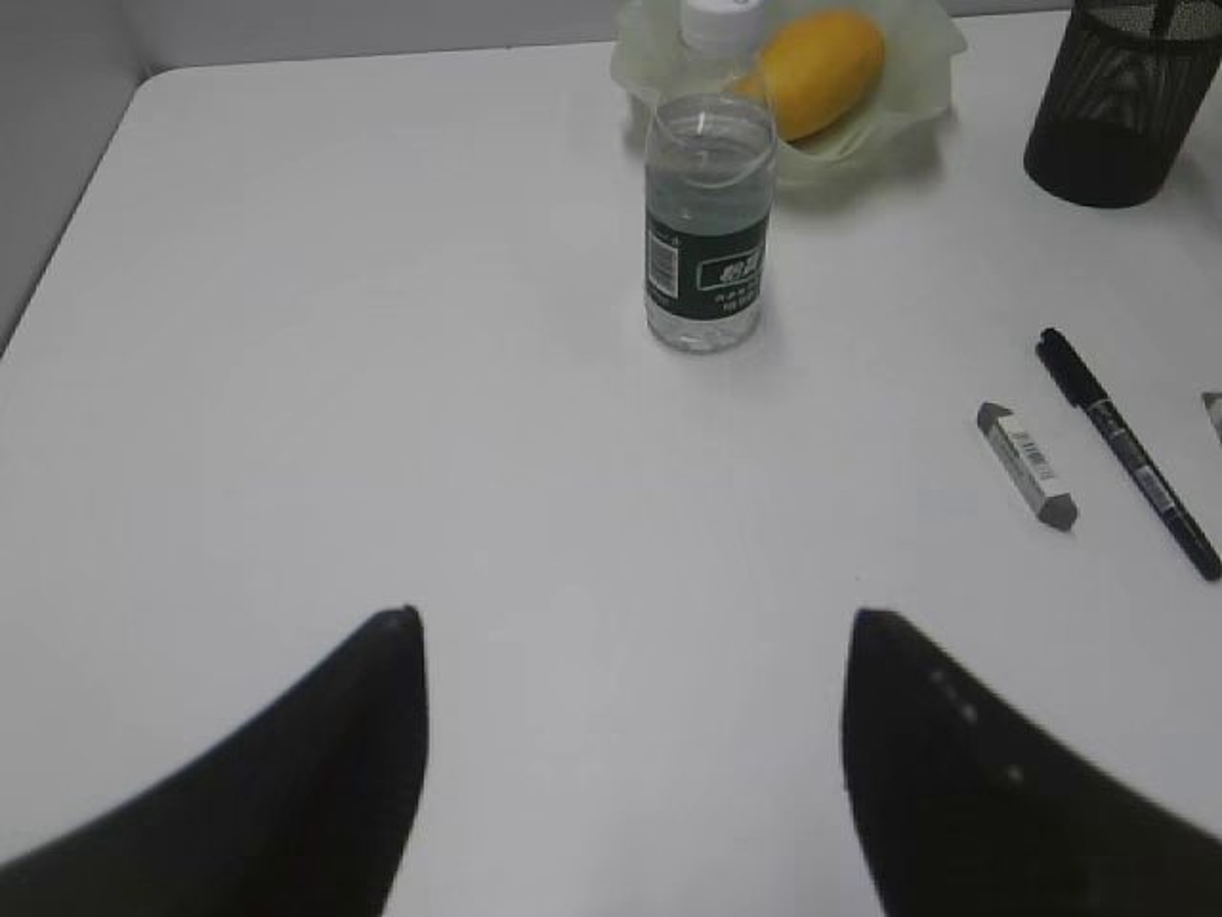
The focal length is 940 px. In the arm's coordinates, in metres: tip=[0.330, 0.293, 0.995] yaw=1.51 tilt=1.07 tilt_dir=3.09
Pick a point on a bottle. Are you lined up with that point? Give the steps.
Bottle: at (711, 148)
Going straight down, the gripper lands: below the picture
Offset right in the picture ≈ 0.034 m
Offset up in the picture ≈ 0.292 m
Picture right, in the arm's axes = (cos(yaw), sin(yaw)) = (cos(1.51), sin(1.51)) = (0.061, 0.998)
Picture up, in the arm's axes = (-sin(yaw), cos(yaw)) = (-0.998, 0.061)
Move = offset right * picture right + offset up * picture up = 0.034 * (0.061, 0.998) + 0.292 * (-0.998, 0.061) = (-0.289, 0.052) m
Target = tip + move = (0.330, 0.293) + (-0.289, 0.052) = (0.041, 0.345) m
Length of the move = sqrt((-0.289)^2 + 0.052^2) = 0.294 m
Lined up (within 0.02 m)? 0.294 >= 0.02, so no
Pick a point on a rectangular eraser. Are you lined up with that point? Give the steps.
Rectangular eraser: at (1016, 447)
Going straight down, the gripper lands: below the picture
Offset right in the picture ≈ 0.169 m
Offset up in the picture ≈ 0.208 m
Picture right, in the arm's axes = (cos(yaw), sin(yaw)) = (cos(1.51), sin(1.51)) = (0.061, 0.998)
Picture up, in the arm's axes = (-sin(yaw), cos(yaw)) = (-0.998, 0.061)
Move = offset right * picture right + offset up * picture up = 0.169 * (0.061, 0.998) + 0.208 * (-0.998, 0.061) = (-0.197, 0.181) m
Target = tip + move = (0.330, 0.293) + (-0.197, 0.181) = (0.133, 0.474) m
Length of the move = sqrt((-0.197)^2 + 0.181^2) = 0.268 m
Lined up (within 0.02 m)? 0.268 >= 0.02, so no
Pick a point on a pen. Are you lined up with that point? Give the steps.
Pen: at (1062, 362)
Going straight down, the gripper lands: below the picture
Offset right in the picture ≈ 0.207 m
Offset up in the picture ≈ 0.265 m
Picture right, in the arm's axes = (cos(yaw), sin(yaw)) = (cos(1.51), sin(1.51)) = (0.061, 0.998)
Picture up, in the arm's axes = (-sin(yaw), cos(yaw)) = (-0.998, 0.061)
Move = offset right * picture right + offset up * picture up = 0.207 * (0.061, 0.998) + 0.265 * (-0.998, 0.061) = (-0.252, 0.223) m
Target = tip + move = (0.330, 0.293) + (-0.252, 0.223) = (0.078, 0.516) m
Length of the move = sqrt((-0.252)^2 + 0.223^2) = 0.337 m
Lined up (within 0.02 m)? 0.337 >= 0.02, so no
